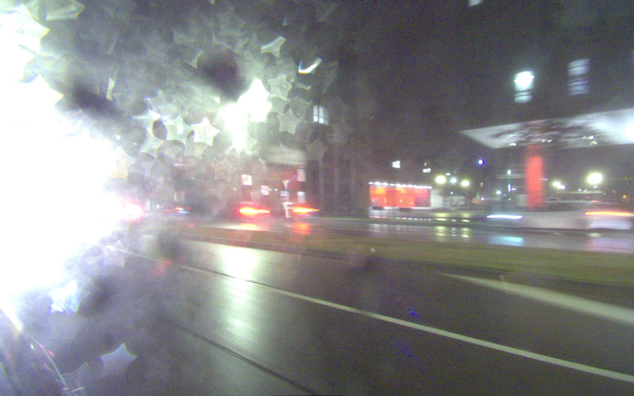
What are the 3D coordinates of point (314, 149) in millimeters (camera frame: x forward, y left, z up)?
(11533, -69, 1606)

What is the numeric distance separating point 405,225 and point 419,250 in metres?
13.7

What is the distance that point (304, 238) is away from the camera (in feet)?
37.2

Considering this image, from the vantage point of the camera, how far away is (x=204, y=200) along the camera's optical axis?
173ft

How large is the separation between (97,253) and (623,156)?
22.9m

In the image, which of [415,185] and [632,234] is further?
[415,185]

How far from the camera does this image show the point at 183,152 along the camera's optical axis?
1707 inches

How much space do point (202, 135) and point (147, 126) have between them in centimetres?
809

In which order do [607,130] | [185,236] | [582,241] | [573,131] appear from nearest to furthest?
1. [185,236]
2. [582,241]
3. [607,130]
4. [573,131]

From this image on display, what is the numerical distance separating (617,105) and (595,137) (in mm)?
2575

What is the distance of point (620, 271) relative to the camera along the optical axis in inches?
213

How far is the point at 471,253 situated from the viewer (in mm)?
7827

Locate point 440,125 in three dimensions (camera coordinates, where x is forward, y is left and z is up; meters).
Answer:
(22.98, -8.99, 4.84)

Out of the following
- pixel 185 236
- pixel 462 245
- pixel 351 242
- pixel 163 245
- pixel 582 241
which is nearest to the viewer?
pixel 462 245

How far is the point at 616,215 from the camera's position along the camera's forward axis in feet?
43.6

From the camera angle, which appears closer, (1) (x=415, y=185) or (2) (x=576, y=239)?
(2) (x=576, y=239)

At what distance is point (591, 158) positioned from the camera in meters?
16.4

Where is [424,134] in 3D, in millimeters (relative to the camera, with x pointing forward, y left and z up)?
(21063, -7161, 3904)

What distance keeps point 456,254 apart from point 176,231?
11393 mm

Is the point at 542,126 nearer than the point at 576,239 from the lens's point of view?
No

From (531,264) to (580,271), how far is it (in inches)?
28.1

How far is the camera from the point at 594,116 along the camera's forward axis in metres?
19.0

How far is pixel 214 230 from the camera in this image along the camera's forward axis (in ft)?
49.0
